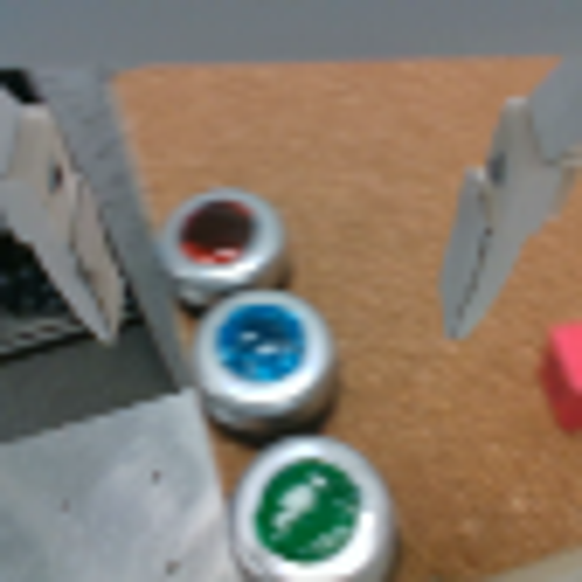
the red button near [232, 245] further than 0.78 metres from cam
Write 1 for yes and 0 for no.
0
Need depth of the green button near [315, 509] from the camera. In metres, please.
0.289 metres
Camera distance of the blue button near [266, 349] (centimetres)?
33.0 centimetres
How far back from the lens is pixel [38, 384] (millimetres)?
1839 millimetres
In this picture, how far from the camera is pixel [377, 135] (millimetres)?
464 millimetres
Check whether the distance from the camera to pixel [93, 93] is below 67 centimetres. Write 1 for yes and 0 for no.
0
